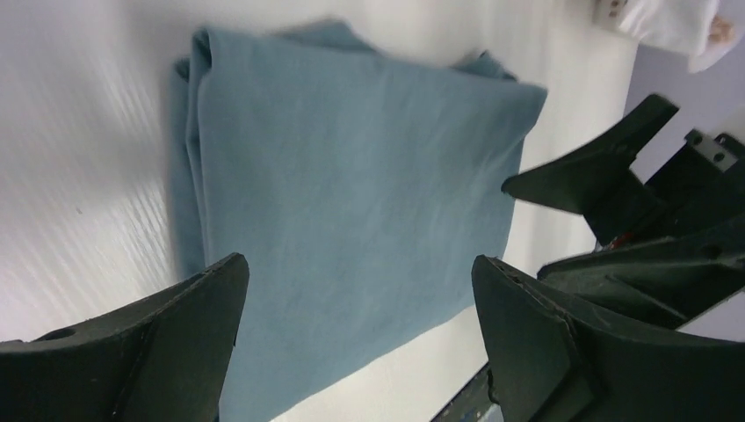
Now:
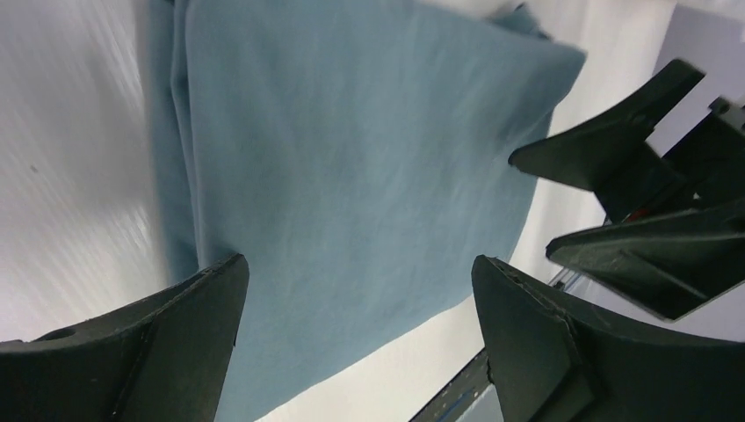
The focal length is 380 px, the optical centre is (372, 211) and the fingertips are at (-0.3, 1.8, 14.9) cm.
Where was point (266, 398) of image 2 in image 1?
[268, 405]
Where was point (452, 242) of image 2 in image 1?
[435, 263]
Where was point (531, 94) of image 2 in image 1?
[499, 129]
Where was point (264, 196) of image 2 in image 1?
[264, 227]
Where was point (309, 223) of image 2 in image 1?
[304, 249]
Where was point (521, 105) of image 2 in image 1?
[490, 139]
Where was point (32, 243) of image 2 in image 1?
[74, 271]
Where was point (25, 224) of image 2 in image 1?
[69, 255]
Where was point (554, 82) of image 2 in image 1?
[520, 117]
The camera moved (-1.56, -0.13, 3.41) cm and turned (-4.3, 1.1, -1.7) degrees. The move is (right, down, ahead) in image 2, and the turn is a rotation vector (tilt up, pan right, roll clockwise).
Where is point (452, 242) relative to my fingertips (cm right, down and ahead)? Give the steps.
In image 1: (435, 263)
Lens distortion: small
Without the rotation = (435, 263) rotated by (4.3, -1.1, 1.7) degrees = (426, 236)
Disparity in x = 426 − 452 = -26 px
Pixels from centre = 426 − 372 = 54 px
Depth = (focal length × move right − pixels from centre × move ahead) / disparity = (380 × (-1.56) − 54 × 3.41) / (-26) = (-592.8 − 184.14) / (-26) = -776.94 / (-26) = 29.9 cm
Right of the camera = (x − centre x) × depth / focal length = (452 − 372) × 29.9 / 380 = 6.3 cm
Down from the camera = (y − centre y) × depth / focal length = (242 − 211) × 29.9 / 380 = 2.4 cm
Offset = (right, down, depth) − fingertips = (6.3, 2.4, 29.9) − (-0.3, 1.8, 14.9) = (6.6, 0.6, 15.0) cm
Between the fingers? no
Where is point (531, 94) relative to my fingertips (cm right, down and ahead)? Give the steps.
In image 1: (499, 129)
Lens distortion: small
Without the rotation = (499, 129) rotated by (4.3, -1.1, 1.7) degrees = (496, 103)
Disparity in x = 496 − 531 = -35 px
Pixels from centre = 496 − 372 = 124 px
Depth = (focal length × move right − pixels from centre × move ahead) / disparity = (380 × (-1.56) − 124 × 3.41) / (-35) = (-592.8 − 422.84) / (-35) = -1015.64 / (-35) = 29.0 cm
Right of the camera = (x − centre x) × depth / focal length = (531 − 372) × 29.0 / 380 = 12.1 cm
Down from the camera = (y − centre y) × depth / focal length = (94 − 211) × 29.0 / 380 = -8.9 cm
Offset = (right, down, depth) − fingertips = (12.1, -8.9, 29.0) − (-0.3, 1.8, 14.9) = (12.4, -10.7, 14.1) cm
Between the fingers? no
